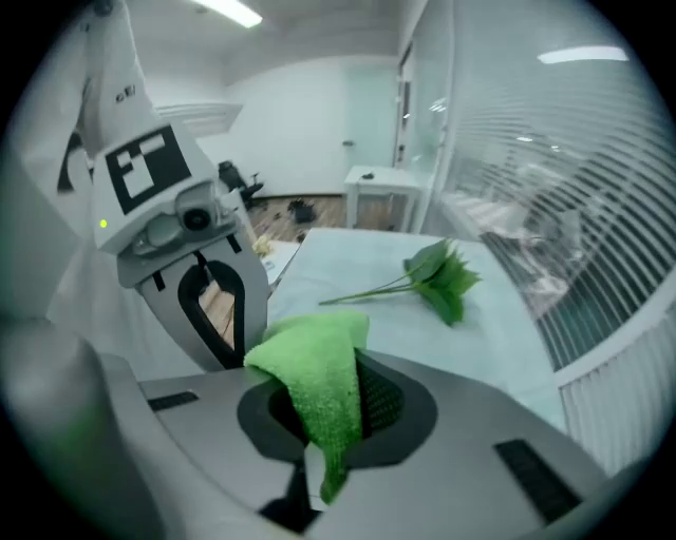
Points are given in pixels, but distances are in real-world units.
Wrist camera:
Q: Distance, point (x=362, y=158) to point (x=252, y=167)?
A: They're about 2.22 meters apart.
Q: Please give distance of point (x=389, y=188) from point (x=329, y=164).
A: Best guess: 2.02 meters.
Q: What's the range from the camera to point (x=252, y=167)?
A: About 2.71 meters from the camera.
